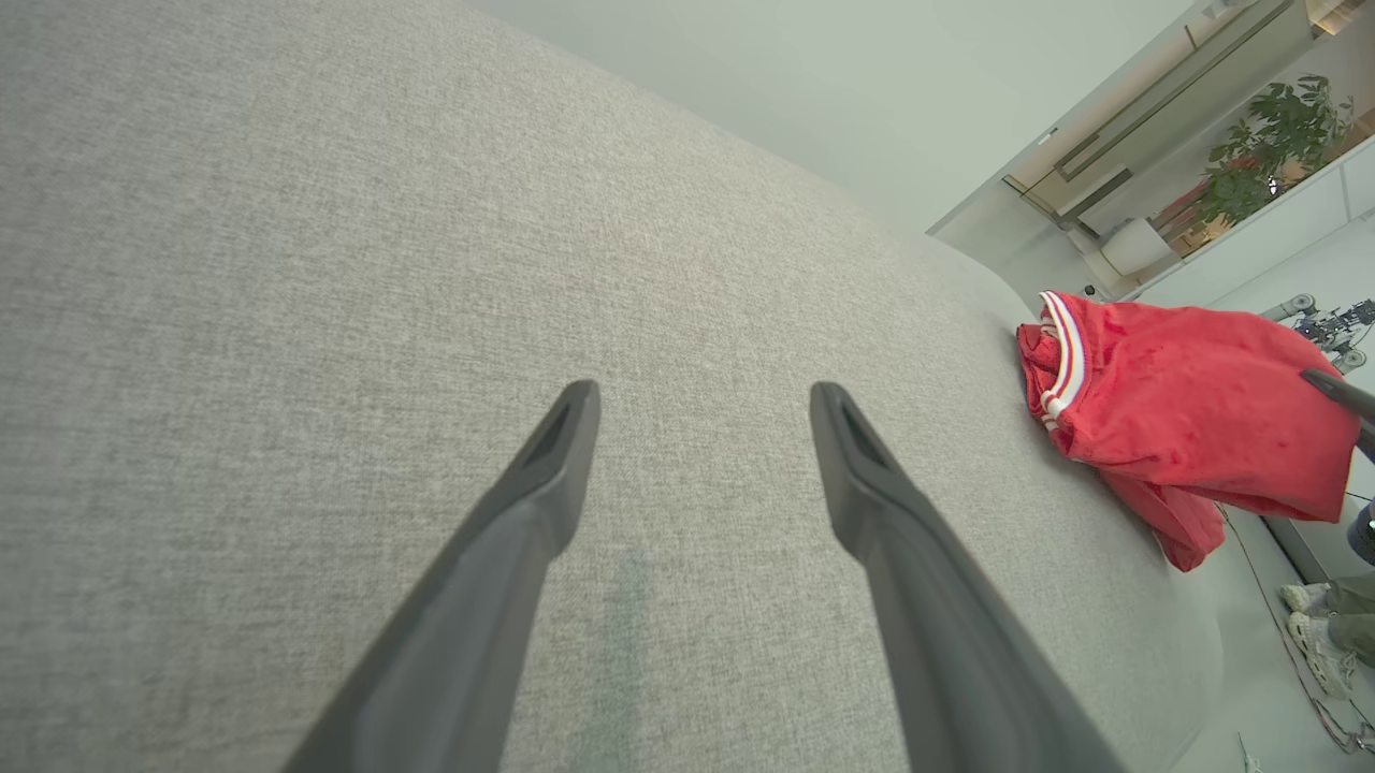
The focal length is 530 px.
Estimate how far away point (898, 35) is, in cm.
62.5
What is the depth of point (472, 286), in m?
0.164
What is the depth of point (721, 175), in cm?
31.2
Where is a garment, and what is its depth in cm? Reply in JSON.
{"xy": [1192, 408], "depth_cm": 35.7}
